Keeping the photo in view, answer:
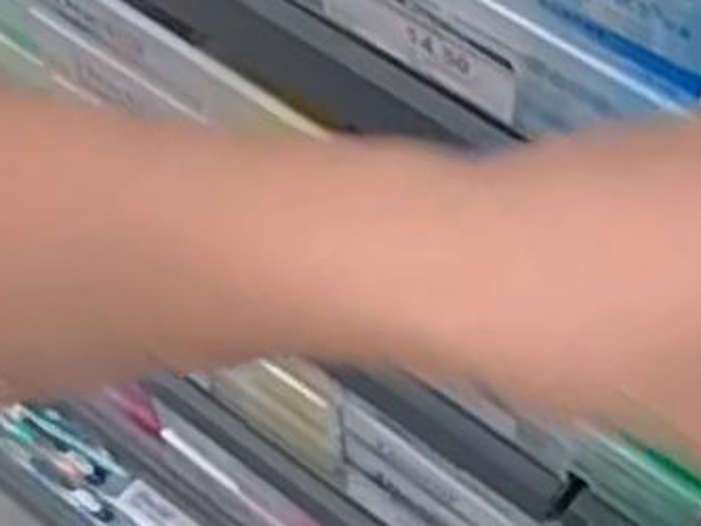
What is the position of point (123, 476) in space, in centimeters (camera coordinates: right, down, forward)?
(-22.1, 21.0, 132.4)

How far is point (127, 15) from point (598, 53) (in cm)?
31.8

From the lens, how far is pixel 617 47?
45.9 cm

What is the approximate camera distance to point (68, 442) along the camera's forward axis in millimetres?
1347

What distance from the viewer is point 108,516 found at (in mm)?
1352

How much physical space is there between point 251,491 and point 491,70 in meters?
0.726

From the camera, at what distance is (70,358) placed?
0.354 metres

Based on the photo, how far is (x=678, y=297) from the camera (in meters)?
0.290

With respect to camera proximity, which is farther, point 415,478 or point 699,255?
point 415,478

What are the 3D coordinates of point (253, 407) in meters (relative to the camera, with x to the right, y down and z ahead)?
(-0.069, 0.105, 0.962)

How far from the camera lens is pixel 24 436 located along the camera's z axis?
4.496 ft

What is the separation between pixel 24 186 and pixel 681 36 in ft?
0.740

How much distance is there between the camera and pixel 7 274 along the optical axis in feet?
1.091

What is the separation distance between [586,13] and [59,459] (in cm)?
101.2

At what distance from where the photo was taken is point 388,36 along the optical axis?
21.15 inches

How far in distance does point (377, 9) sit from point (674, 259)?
275 millimetres

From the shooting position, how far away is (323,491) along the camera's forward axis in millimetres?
1006

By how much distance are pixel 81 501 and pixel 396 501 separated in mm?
542

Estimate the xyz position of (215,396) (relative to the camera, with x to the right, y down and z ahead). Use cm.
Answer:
(-9.8, 9.9, 98.2)
